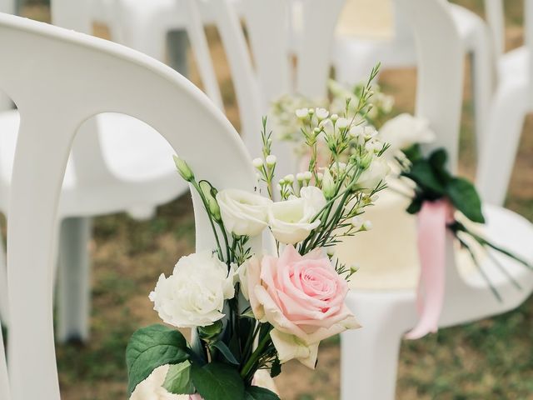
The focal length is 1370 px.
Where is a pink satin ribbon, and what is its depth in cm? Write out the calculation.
Location: (430, 265)
Edge pixels: (424, 335), (439, 200)
Size in pixels = √((439 − 424)² + (335 − 200)²) = 136 px
Physical size ≈ 15.5 cm
Distance = focal length × physical size / size in pixels = 1370 × 15.5 / 136 = 156.1 cm
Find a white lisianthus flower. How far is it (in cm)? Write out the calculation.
Location: (193, 292)
Edge pixels: (160, 317), (226, 267)
Size in pixels = √((226 − 160)² + (317 − 267)²) = 83 px
Physical size ≈ 6.1 cm
Distance = focal length × physical size / size in pixels = 1370 × 6.1 / 83 = 100.7 cm
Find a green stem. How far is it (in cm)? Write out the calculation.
Location: (209, 216)
Edge pixels: (193, 179), (222, 260)
Size in pixels = √((222 − 193)² + (260 − 179)²) = 86 px
Physical size ≈ 6.5 cm
Distance = focal length × physical size / size in pixels = 1370 × 6.5 / 86 = 103.5 cm
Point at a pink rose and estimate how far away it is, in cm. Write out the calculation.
Location: (299, 302)
Edge pixels: (270, 256), (314, 366)
Size in pixels = √((314 − 270)² + (366 − 256)²) = 118 px
Physical size ≈ 8.7 cm
Distance = focal length × physical size / size in pixels = 1370 × 8.7 / 118 = 101.0 cm
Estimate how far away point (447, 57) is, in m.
1.510
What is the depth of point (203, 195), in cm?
102.5
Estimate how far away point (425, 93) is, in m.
1.547
